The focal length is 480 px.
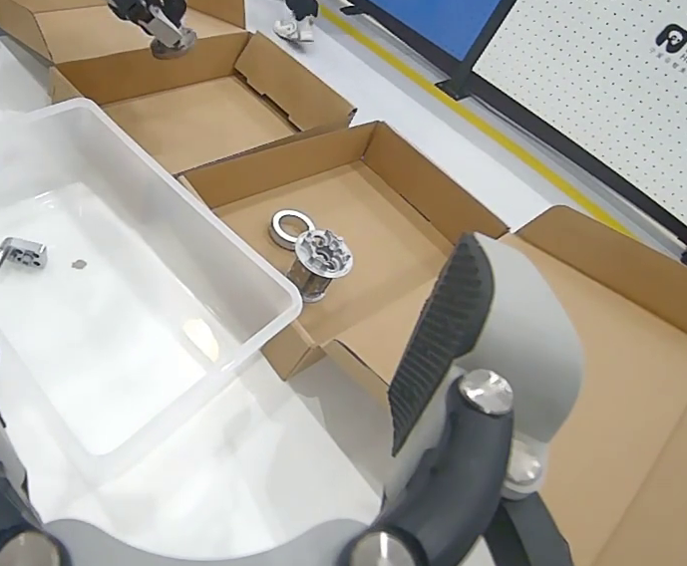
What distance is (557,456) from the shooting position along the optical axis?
37.5 centimetres

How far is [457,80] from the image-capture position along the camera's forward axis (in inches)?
83.62

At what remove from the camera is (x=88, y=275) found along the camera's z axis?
1.312ft

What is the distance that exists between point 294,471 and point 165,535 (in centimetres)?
10.3

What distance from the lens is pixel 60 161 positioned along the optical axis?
0.438m

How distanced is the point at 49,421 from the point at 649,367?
1.594 feet

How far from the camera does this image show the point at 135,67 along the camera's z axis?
1.797 feet

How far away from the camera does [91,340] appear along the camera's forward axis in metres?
0.372

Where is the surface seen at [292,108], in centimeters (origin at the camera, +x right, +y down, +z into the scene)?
(-6.9, -23.6, 65.0)

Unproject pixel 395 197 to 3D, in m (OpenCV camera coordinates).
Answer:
(0.062, -0.102, 0.628)

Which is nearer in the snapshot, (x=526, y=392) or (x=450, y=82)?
(x=526, y=392)

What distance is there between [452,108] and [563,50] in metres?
0.438

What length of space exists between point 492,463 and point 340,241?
393 millimetres

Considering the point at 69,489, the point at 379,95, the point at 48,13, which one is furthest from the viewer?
the point at 379,95

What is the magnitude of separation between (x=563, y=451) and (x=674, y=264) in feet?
0.812

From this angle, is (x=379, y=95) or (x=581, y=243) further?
(x=379, y=95)

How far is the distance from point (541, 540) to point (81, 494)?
32.1cm

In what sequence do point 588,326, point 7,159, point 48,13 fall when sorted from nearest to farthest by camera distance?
point 7,159 → point 588,326 → point 48,13

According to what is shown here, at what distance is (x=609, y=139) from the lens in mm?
1928

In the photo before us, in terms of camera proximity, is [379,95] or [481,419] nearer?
[481,419]

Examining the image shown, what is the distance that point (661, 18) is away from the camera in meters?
1.679

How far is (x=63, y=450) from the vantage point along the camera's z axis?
32.1 centimetres

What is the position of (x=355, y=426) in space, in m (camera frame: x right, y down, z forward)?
(0.006, 0.119, 0.426)
